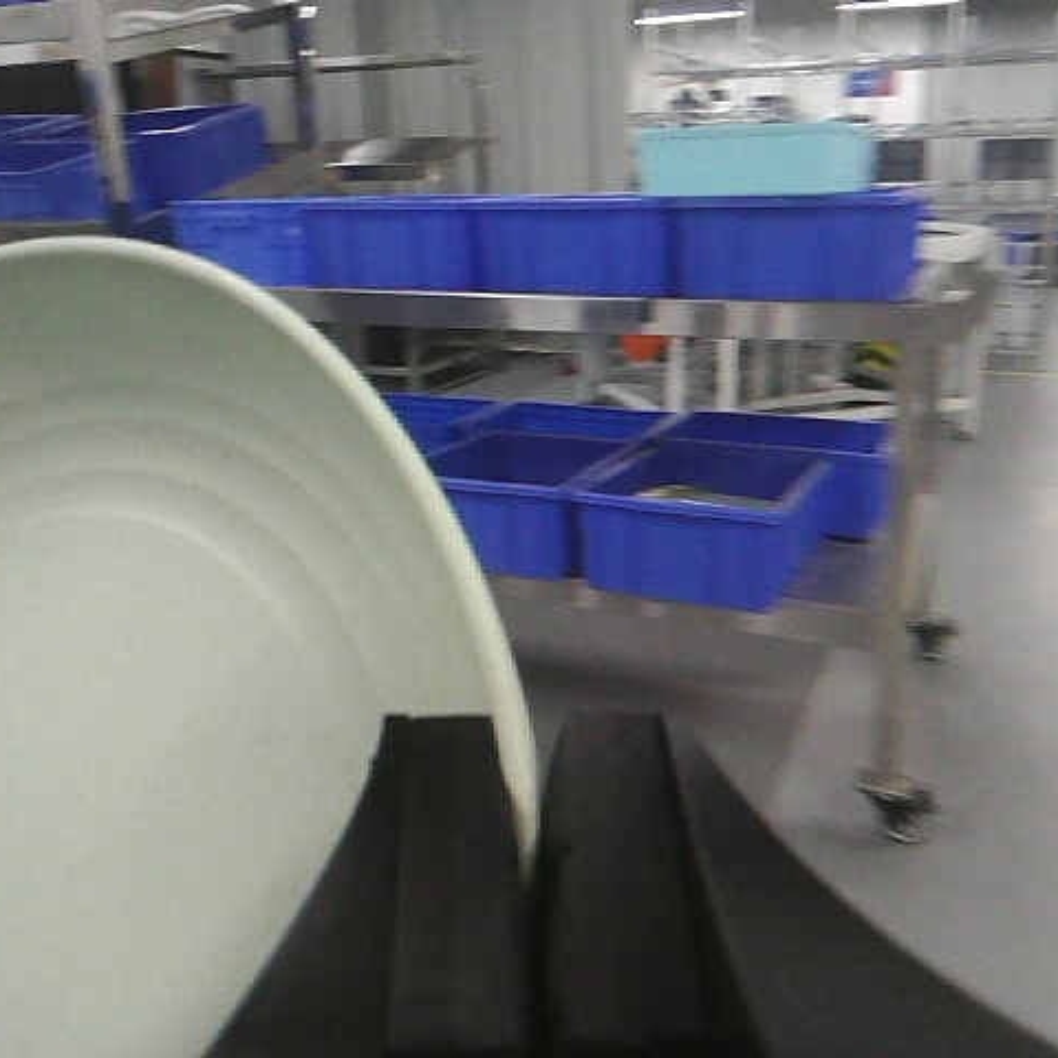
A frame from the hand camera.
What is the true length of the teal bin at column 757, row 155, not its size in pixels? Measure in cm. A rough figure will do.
roughly 33cm
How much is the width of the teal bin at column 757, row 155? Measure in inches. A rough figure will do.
roughly 4in
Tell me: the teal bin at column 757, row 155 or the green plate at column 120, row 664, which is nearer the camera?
the green plate
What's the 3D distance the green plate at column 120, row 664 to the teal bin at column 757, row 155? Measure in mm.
roughly 1477mm
